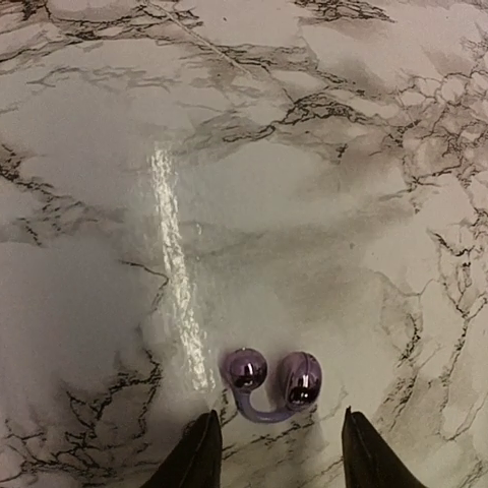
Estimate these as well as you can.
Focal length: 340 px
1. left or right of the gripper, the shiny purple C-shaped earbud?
left
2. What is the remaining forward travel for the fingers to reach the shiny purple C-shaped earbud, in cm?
1.0
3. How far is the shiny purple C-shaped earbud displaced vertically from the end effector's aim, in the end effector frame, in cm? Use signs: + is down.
-1.6
